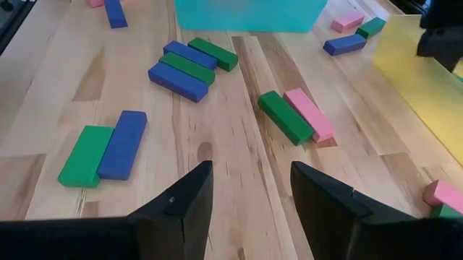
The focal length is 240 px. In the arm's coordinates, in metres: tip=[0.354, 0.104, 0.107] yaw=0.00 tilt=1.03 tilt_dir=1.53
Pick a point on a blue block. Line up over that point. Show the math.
Blue block: pixel (116, 163)
Spot straight below the gripper: (238, 236)
Offset right in the picture ≈ -0.113 m
Offset up in the picture ≈ 0.056 m
Picture right, in the arm's axes = (cos(yaw), sin(yaw)) = (cos(0.00), sin(0.00)) = (1.000, 0.000)
Picture up, in the arm's axes = (-sin(yaw), cos(yaw)) = (0.000, 1.000)
Move = offset right × picture right + offset up × picture up = -0.113 × (1.000, 0.000) + 0.056 × (0.000, 1.000) = (-0.113, 0.056) m
Target = tip + move = (0.354, 0.104) + (-0.113, 0.056) = (0.241, 0.160) m
Distance to move = √((-0.113)² + 0.056²) = 0.126 m
Lined up already (within 0.02 m)? 0.126 ≥ 0.02, so no
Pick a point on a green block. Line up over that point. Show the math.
Green block: pixel (77, 175)
Spot straight below the gripper: (238, 236)
Offset right in the picture ≈ -0.142 m
Offset up in the picture ≈ 0.042 m
Picture right, in the arm's axes = (cos(yaw), sin(yaw)) = (cos(0.00), sin(0.00)) = (1.000, 0.000)
Picture up, in the arm's axes = (-sin(yaw), cos(yaw)) = (0.000, 1.000)
Move = offset right × picture right + offset up × picture up = -0.142 × (1.000, 0.000) + 0.042 × (0.000, 1.000) = (-0.142, 0.042) m
Target = tip + move = (0.354, 0.104) + (-0.142, 0.042) = (0.212, 0.146) m
Distance to move = √((-0.142)² + 0.042²) = 0.148 m
Lined up already (within 0.02 m)? 0.148 ≥ 0.02, so no
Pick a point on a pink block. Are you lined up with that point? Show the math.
Pink block: pixel (294, 96)
Spot straight below the gripper: (238, 236)
Offset right in the picture ≈ 0.070 m
Offset up in the picture ≈ 0.164 m
Picture right, in the arm's axes = (cos(yaw), sin(yaw)) = (cos(0.00), sin(0.00)) = (1.000, 0.000)
Picture up, in the arm's axes = (-sin(yaw), cos(yaw)) = (0.000, 1.000)
Move = offset right × picture right + offset up × picture up = 0.070 × (1.000, 0.000) + 0.164 × (0.000, 1.000) = (0.070, 0.164) m
Target = tip + move = (0.354, 0.104) + (0.070, 0.164) = (0.424, 0.268) m
Distance to move = √(0.070² + 0.164²) = 0.178 m
Lined up (within 0.02 m)? 0.178 ≥ 0.02, so no
